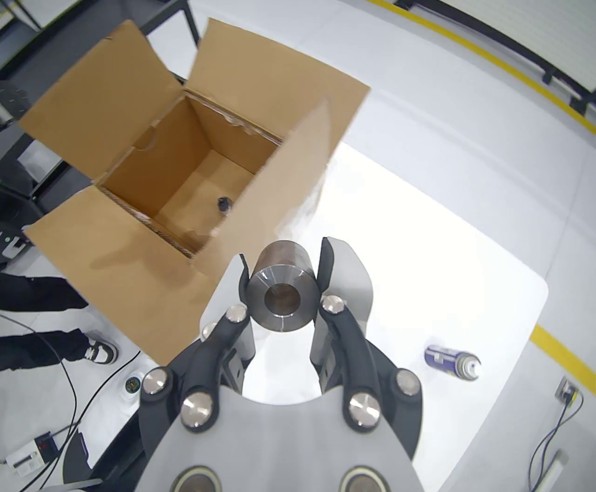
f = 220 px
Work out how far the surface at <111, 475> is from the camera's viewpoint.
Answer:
The surface at <111, 475> lies at roughly 23.4in from the camera.
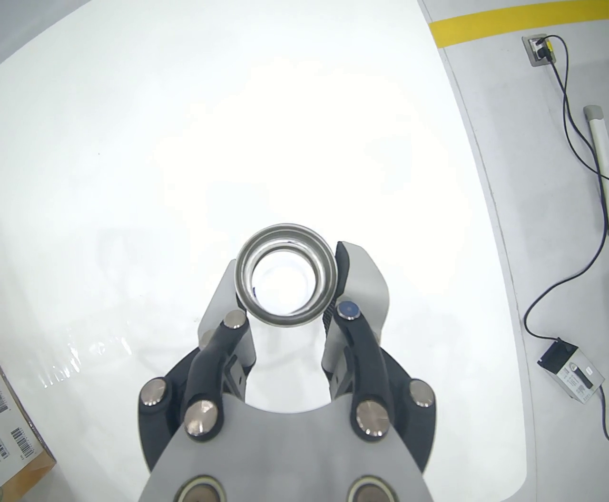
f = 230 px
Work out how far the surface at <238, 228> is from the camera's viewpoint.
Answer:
The surface at <238, 228> lies at roughly 7.4in from the camera.
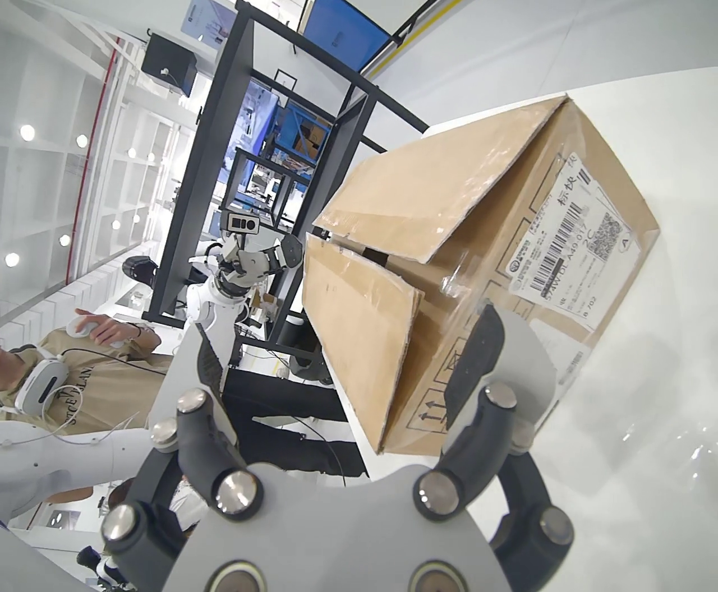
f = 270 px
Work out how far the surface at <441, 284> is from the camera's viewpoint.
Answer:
The surface at <441, 284> lies at roughly 7.0in from the camera.
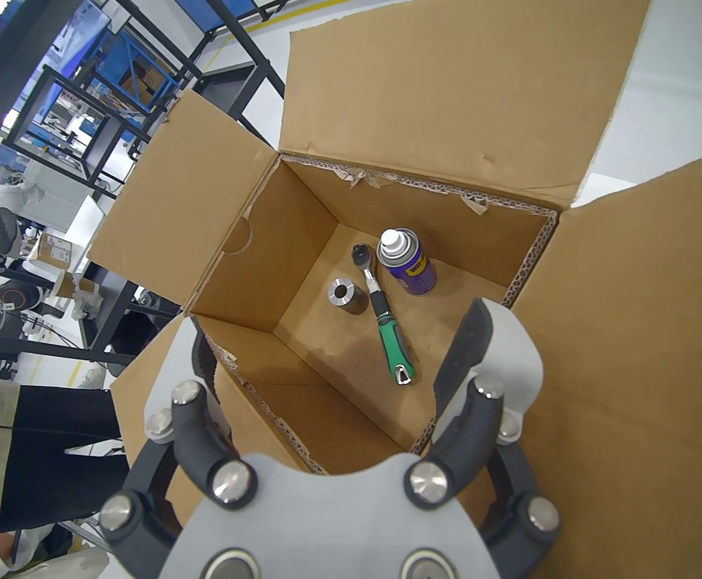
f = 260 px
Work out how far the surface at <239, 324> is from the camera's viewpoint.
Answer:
The surface at <239, 324> lies at roughly 15.6in from the camera.
